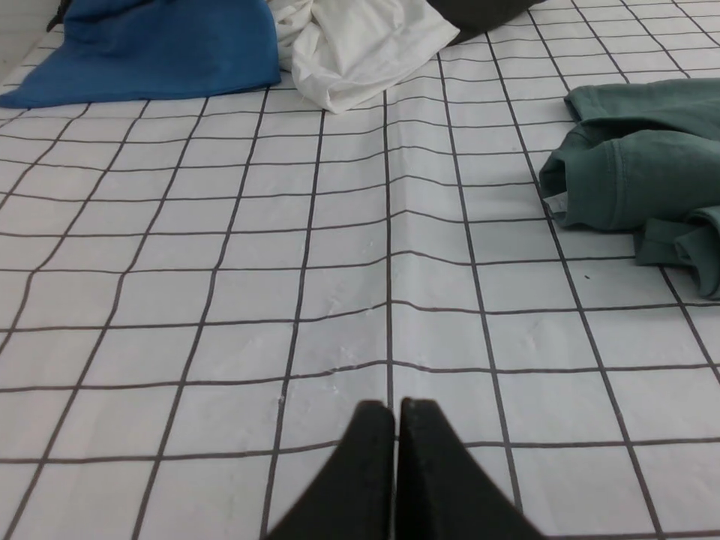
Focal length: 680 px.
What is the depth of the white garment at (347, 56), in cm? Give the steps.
Real span ≈ 12.7 cm
Endpoints: (280, 56), (433, 56)
Span in the image = 433 − 280 = 153 px
Depth = focal length × real span ÷ span in the image = 680 × 12.7 ÷ 153 = 56.4 cm
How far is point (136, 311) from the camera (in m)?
0.345
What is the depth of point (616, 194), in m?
0.343
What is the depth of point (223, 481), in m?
0.264
